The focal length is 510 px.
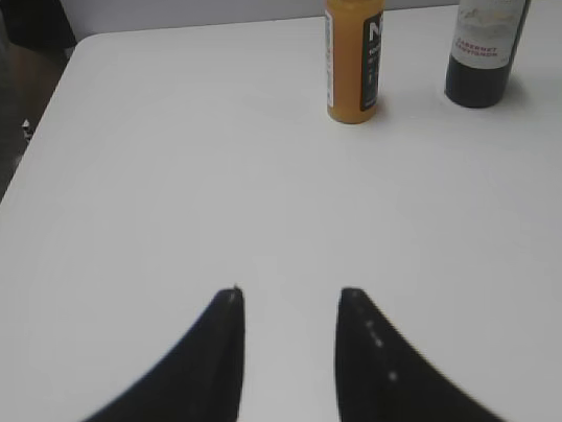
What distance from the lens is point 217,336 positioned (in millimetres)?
94

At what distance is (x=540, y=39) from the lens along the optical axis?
23.05 inches

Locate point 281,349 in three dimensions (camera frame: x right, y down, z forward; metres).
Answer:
(0.000, 0.093, 0.352)

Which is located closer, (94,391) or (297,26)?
(94,391)

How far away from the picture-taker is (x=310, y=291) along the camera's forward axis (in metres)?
0.380

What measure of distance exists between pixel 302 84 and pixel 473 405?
1.639ft

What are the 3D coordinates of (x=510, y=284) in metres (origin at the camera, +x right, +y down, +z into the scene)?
(0.165, 0.053, 0.377)

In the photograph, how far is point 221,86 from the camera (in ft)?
1.800

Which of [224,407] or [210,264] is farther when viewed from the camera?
[210,264]

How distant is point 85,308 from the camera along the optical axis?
0.379 metres

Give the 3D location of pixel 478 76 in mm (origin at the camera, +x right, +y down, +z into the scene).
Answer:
(186, -126, 483)

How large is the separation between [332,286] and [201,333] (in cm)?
29.3

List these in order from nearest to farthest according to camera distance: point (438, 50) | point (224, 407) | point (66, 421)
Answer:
1. point (224, 407)
2. point (66, 421)
3. point (438, 50)

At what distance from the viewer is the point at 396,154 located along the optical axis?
18.59 inches

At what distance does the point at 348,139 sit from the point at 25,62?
30.19 inches

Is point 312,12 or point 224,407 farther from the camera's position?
point 312,12

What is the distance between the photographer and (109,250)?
0.412m

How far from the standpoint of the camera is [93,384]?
13.45 inches

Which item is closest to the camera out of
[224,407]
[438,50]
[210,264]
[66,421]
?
[224,407]

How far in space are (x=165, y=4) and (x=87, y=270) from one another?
359 mm

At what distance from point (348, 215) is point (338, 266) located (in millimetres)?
52

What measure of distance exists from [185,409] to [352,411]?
0.137 feet

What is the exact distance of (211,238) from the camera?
0.416 m
